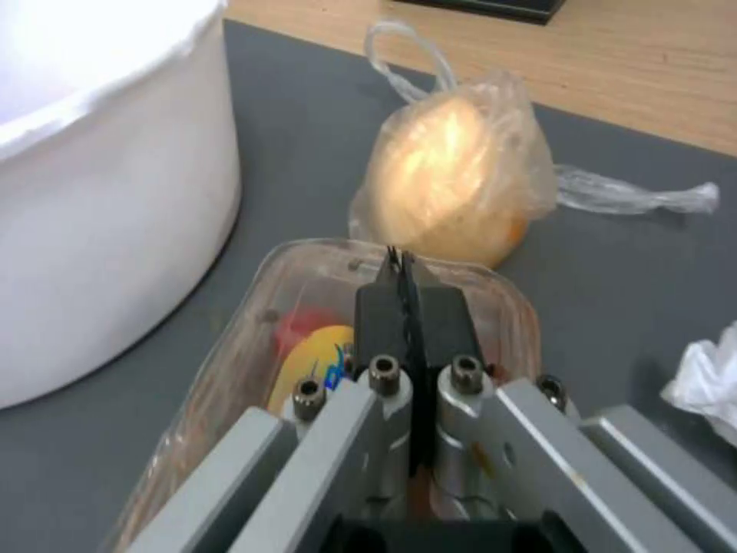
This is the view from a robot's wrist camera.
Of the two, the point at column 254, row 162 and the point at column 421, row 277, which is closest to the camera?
the point at column 421, row 277

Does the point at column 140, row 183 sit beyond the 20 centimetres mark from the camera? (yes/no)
no

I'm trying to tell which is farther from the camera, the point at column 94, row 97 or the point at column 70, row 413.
the point at column 70, row 413

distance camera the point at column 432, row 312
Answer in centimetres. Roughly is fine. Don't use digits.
eleven centimetres

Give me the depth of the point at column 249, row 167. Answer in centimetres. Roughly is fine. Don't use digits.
twenty-seven centimetres

